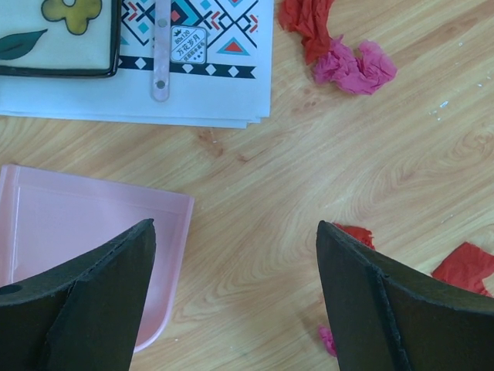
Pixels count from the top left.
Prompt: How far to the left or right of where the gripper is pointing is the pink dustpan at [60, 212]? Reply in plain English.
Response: I need to move sideways to line up with the pink dustpan at [60, 212], and the move is 13.9 centimeters to the left.

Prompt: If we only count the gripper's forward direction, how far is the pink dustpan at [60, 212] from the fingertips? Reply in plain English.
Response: In the pointing direction, the distance still to close between the jaws and the pink dustpan at [60, 212] is 6.9 centimeters.

